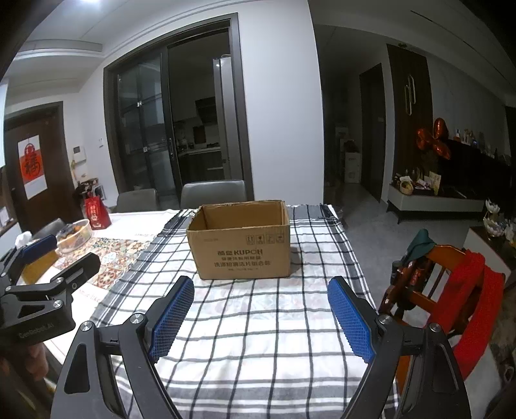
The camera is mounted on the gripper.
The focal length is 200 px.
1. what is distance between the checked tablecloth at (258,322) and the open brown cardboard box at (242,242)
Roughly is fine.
7 in
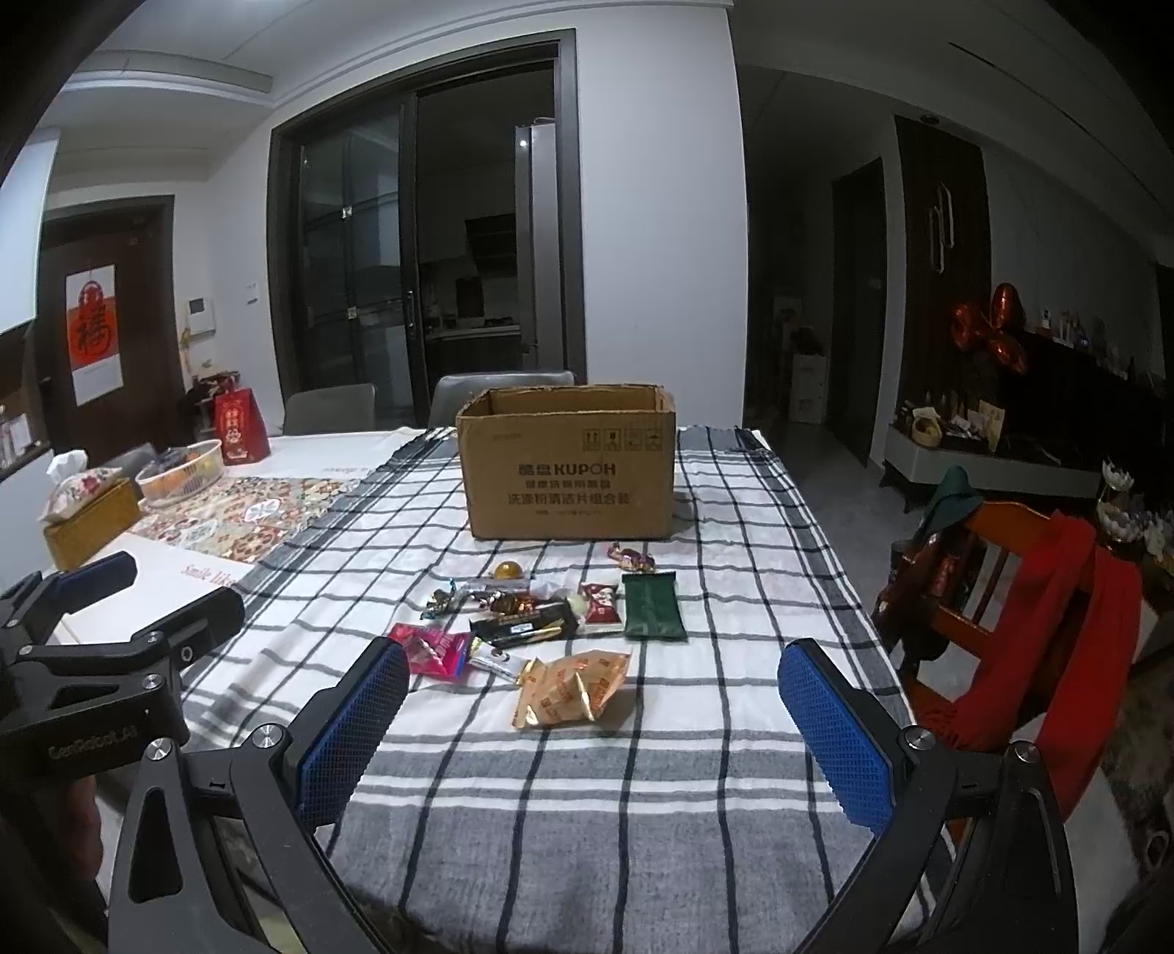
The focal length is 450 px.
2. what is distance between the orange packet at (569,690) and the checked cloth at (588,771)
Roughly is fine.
2 in
